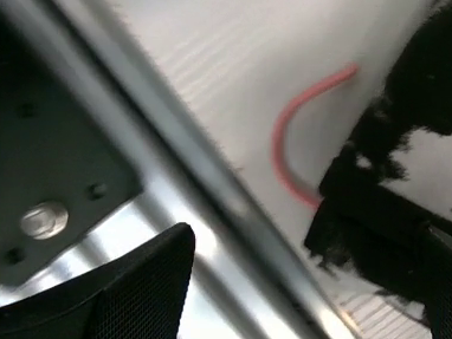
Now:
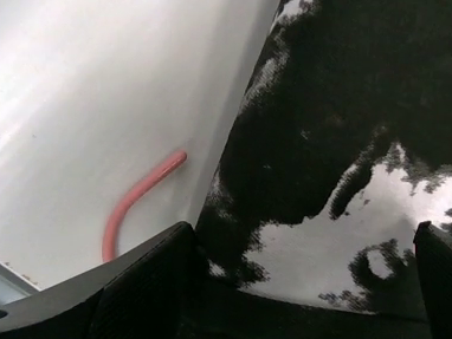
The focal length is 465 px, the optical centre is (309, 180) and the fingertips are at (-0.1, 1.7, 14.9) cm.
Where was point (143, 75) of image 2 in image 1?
out of view
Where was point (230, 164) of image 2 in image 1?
[396, 72]
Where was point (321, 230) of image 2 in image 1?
out of view
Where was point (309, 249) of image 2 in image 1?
[451, 163]
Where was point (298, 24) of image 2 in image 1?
out of view
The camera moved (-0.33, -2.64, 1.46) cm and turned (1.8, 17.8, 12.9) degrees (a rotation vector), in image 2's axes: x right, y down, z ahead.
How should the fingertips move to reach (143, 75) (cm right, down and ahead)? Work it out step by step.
In image 1: out of view, so can't triangulate
Depth ≈ 16.2 cm
Right of the camera = (x − centre x) × depth ÷ focal length = (143 − 309) × 16.2 ÷ 465 = -5.8 cm
Down from the camera = (y − centre y) × depth ÷ focal length = (75 − 180) × 16.2 ÷ 465 = -3.7 cm
From the fingertips = (right, down, depth) − fingertips = (-5.8, -3.7, 16.2) − (-0.1, 1.7, 14.9) = (-5.7, -5.4, 1.3) cm
Would closing now pinch that exact spot? no
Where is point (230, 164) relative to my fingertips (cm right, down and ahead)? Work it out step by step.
In image 1: (396, 72)
Lens distortion: small
With the camera's turn undone = (396, 72) rotated by (-1.8, -17.8, -12.9) degrees = (227, 87)
Parallax in y = 87 − 164 = -77 px
Pixels from centre = 87 − 180 = -93 px
Depth = (focal length × move down − pixels from centre × move ahead) ÷ parallax = (465 × (-2.64) − (-93) × 1.46) ÷ (-77) = (-1227.6 − (-135.78)) ÷ (-77) = -1091.82 ÷ (-77) = 14.2 cm
Right of the camera = (x − centre x) × depth ÷ focal length = (230 − 309) × 14.2 ÷ 465 = -2.4 cm
Down from the camera = (y − centre y) × depth ÷ focal length = (164 − 180) × 14.2 ÷ 465 = -0.5 cm
From the fingertips = (right, down, depth) − fingertips = (-2.4, -0.5, 14.2) − (-0.1, 1.7, 14.9) = (-2.3, -2.2, -0.7) cm
Would closing now pinch that exact spot? no
